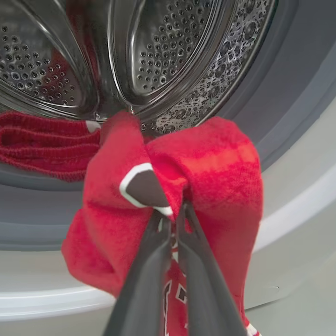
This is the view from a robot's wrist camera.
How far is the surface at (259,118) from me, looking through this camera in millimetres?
150
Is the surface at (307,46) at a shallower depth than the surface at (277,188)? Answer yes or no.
Yes.
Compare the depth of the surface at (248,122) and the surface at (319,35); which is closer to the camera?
surface at (319,35)
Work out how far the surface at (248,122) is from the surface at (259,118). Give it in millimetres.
9
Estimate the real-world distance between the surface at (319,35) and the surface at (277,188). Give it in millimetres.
102
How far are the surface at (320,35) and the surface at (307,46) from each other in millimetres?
8
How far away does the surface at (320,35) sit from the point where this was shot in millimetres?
116
